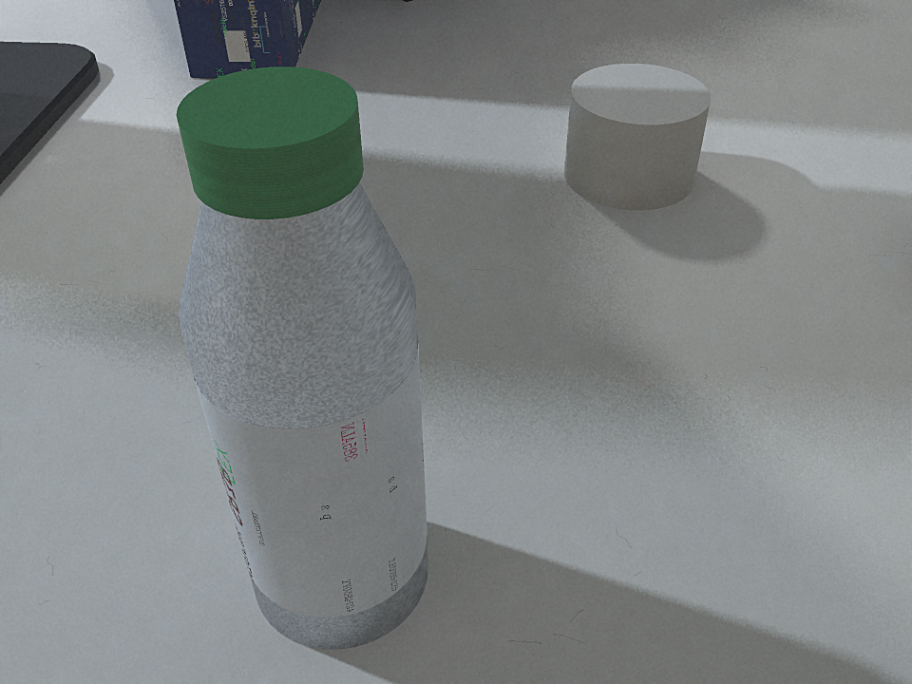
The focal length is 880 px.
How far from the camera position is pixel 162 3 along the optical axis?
548 mm

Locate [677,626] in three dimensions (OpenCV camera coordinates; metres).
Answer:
(0.056, 0.072, 0.222)

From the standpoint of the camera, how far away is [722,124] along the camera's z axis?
42.3cm

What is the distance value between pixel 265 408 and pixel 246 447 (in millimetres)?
14

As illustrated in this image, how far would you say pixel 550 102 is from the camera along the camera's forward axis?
443 mm

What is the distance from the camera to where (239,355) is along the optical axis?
156mm

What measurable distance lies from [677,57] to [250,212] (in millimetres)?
397

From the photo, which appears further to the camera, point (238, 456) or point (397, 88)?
point (397, 88)

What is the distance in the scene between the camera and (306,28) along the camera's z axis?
1.648 ft

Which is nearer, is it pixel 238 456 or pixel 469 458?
pixel 238 456

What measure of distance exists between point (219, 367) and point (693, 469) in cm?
15.6

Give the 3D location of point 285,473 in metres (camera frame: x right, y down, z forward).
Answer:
(-0.034, 0.026, 0.174)

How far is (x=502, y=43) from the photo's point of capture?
0.50 m

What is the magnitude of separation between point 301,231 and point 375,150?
26.8cm

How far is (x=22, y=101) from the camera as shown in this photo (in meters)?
0.42

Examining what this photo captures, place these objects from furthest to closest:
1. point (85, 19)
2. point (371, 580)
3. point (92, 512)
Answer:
point (85, 19) > point (92, 512) > point (371, 580)

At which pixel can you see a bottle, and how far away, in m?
[305,355], 0.156 m

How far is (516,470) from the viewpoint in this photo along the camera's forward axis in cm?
26.1
